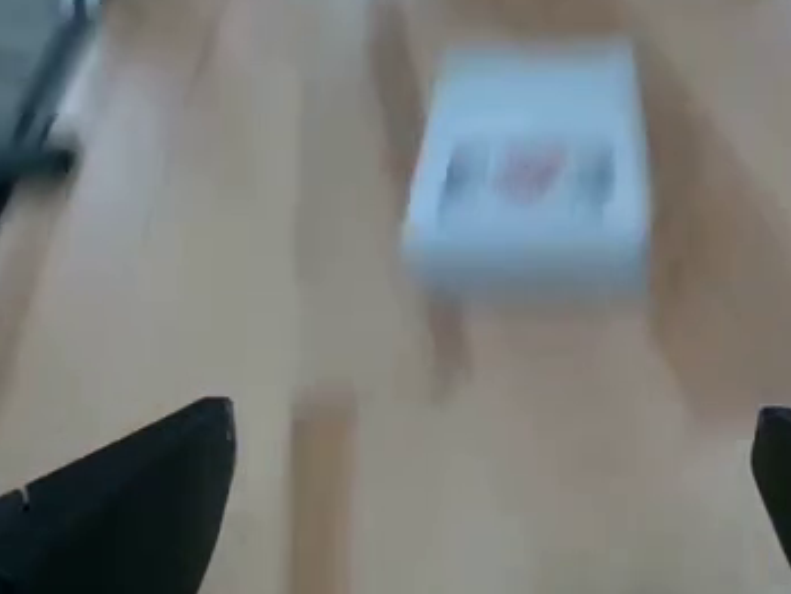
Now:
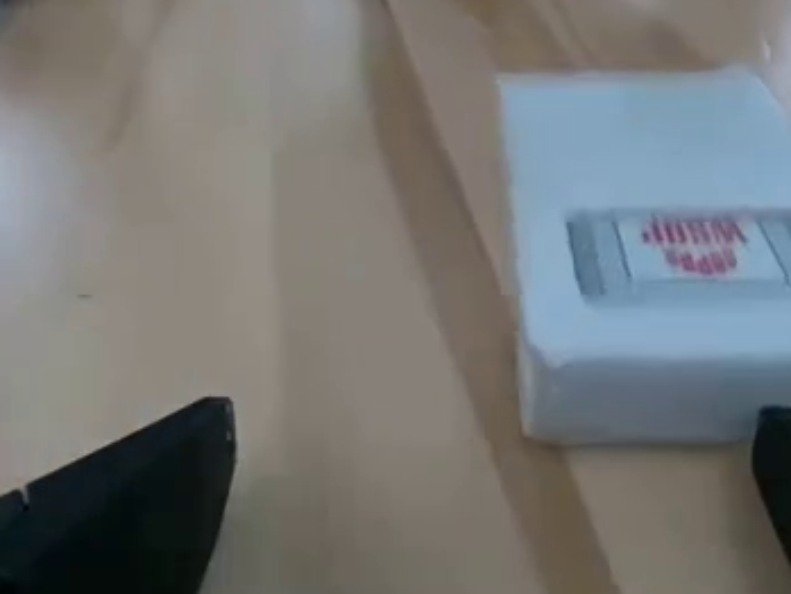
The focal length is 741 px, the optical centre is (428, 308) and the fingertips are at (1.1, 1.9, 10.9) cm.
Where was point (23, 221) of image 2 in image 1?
[139, 147]
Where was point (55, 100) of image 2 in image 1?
[154, 54]
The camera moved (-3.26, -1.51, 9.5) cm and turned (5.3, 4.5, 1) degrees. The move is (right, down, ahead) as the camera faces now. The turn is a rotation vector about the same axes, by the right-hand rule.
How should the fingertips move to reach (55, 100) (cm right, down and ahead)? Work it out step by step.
Same point in image 1: (154, 54)
Lens distortion: small
With the camera's turn undone = (154, 54) rotated by (-5.3, -4.5, -1) degrees = (90, 127)
Shift in x = 90 - 55 = 35 px
Pixels from centre = 90 - 428 = -338 px
Depth = (focal length * move right - pixels from centre * move ahead) / shift = (741 * (-3.26) - (-338) * 9.5) / 35 = (-2415.66 - (-3211)) / 35 = 795.34 / 35 = 22.7 cm
Right of the camera = (x - centre x) * depth / focal length = (55 - 428) * 22.7 / 741 = -11.4 cm
Down from the camera = (y - centre y) * depth / focal length = (100 - 308) * 22.7 / 741 = -6.4 cm
Offset = (right, down, depth) - fingertips = (-11.4, -6.4, 22.7) - (1.1, 1.9, 10.9) = (-12.5, -8.3, 11.8) cm
Would the fingertips close on that exact spot? no
